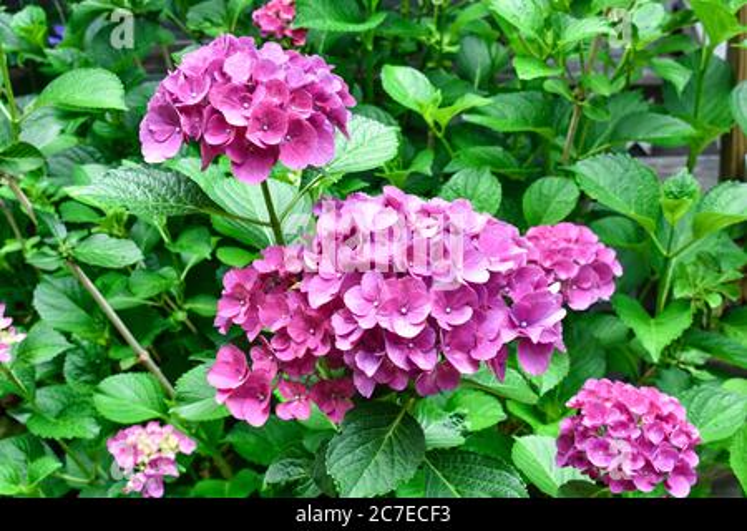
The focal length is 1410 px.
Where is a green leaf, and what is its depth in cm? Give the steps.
Position in the image: (145, 193)
Edges: (67, 188), (213, 203)
Apparent size = sqrt((213 - 67)^2 + (203 - 188)^2) = 147 px
Actual size: about 11.5 cm
Depth = focal length * actual size / apparent size = 1410 * 11.5 / 147 = 110.3 cm
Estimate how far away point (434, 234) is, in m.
1.038
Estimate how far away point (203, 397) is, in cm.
118.3
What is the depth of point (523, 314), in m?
1.064
